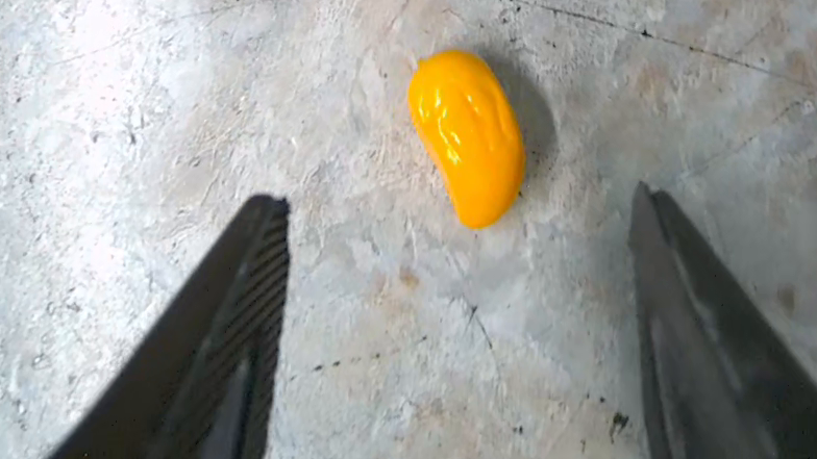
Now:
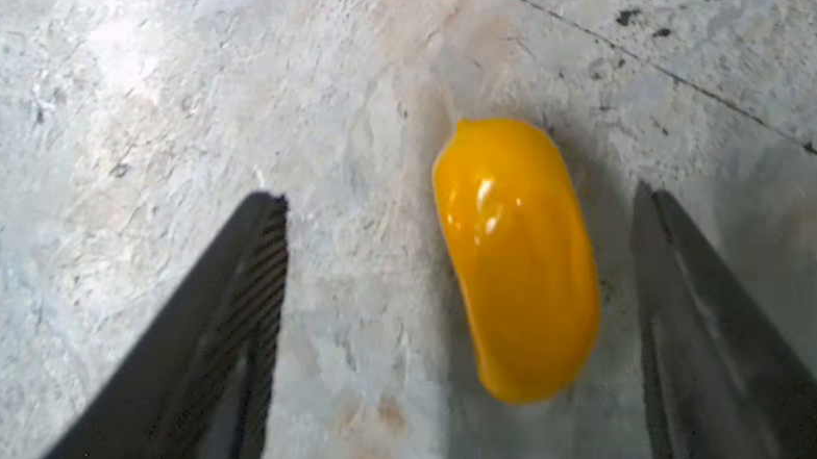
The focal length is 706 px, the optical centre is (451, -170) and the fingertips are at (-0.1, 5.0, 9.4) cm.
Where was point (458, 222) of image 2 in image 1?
[426, 114]
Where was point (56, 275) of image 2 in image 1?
[159, 245]
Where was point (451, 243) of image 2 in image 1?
[427, 143]
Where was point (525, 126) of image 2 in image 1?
[462, 55]
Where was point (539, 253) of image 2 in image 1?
[479, 117]
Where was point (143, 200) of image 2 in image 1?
[214, 177]
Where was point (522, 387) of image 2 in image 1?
[485, 214]
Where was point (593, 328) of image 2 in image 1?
[521, 161]
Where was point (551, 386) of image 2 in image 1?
[503, 207]
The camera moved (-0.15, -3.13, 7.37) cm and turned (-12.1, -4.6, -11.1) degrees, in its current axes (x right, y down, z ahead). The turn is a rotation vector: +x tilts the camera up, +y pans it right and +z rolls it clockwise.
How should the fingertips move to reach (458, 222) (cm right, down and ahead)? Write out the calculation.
In image 1: (426, 114)
Lens distortion: small
With the camera's turn undone = (426, 114) rotated by (12.1, 4.6, 11.1) degrees = (445, -52)
Shift in y = -52 - 222 = -274 px
Pixels from centre = -52 - (-170) = 118 px
Depth = (focal length * move down - pixels from centre * move ahead) / shift = (706 * (-3.13) - 118 * 7.37) / (-274) = (-2209.78 - 869.66) / (-274) = -3079.44 / (-274) = 11.2 cm
Right of the camera: about 0.1 cm
Down from the camera: about 5.8 cm
Offset = (right, down, depth) - fingertips = (0.1, 5.8, 11.2) - (-0.1, 5.0, 9.4) = (0.2, 0.8, 1.8) cm
Between the fingers? maybe
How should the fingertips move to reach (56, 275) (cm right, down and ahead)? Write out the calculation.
In image 1: (159, 245)
Lens distortion: small
With the camera's turn undone = (159, 245) rotated by (12.1, 4.6, 11.1) degrees = (192, 6)
Shift in y = 6 - 275 = -269 px
Pixels from centre = 6 - (-170) = 176 px
Depth = (focal length * move down - pixels from centre * move ahead) / shift = (706 * (-3.13) - 176 * 7.37) / (-269) = (-2209.78 - 1297.12) / (-269) = -3506.9 / (-269) = 13.0 cm
Right of the camera: about -7.3 cm
Down from the camera: about 7.7 cm
Offset = (right, down, depth) - fingertips = (-7.3, 7.7, 13.0) - (-0.1, 5.0, 9.4) = (-7.2, 2.7, 3.6) cm
Between the fingers? no
